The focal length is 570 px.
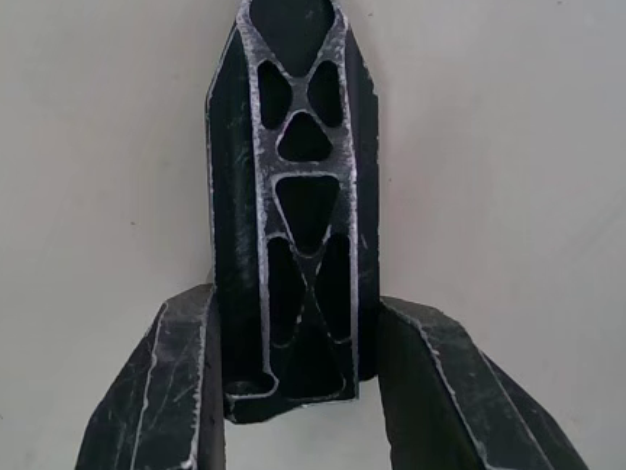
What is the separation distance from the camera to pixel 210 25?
3.55 inches

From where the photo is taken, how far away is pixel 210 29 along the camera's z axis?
9.0 centimetres

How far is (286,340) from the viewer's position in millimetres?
89

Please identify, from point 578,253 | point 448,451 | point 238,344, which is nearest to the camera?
point 448,451

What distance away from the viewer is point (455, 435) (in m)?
0.07

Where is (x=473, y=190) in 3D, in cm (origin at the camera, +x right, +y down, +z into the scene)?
(2.8, -0.8, 10.3)

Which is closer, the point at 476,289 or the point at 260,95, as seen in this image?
the point at 260,95

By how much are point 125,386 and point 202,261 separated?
2.9 centimetres

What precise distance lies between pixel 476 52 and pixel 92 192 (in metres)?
0.07

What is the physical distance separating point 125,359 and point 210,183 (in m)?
0.04

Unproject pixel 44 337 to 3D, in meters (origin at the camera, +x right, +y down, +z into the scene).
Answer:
(-0.049, 0.019, 0.099)

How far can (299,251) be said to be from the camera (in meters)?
0.09

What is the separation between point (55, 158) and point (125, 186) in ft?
0.04

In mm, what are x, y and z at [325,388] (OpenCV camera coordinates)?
(2, 24, 91)

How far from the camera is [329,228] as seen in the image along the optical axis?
0.09 metres

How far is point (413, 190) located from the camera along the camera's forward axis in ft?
0.33

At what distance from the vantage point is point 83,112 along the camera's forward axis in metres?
0.09

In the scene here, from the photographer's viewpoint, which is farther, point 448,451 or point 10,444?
point 10,444

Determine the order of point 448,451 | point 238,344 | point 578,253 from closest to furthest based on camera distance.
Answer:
point 448,451
point 238,344
point 578,253

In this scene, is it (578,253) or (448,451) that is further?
(578,253)

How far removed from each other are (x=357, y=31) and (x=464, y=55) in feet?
0.06

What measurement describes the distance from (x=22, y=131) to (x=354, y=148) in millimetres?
56

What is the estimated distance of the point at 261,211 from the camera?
8.7cm
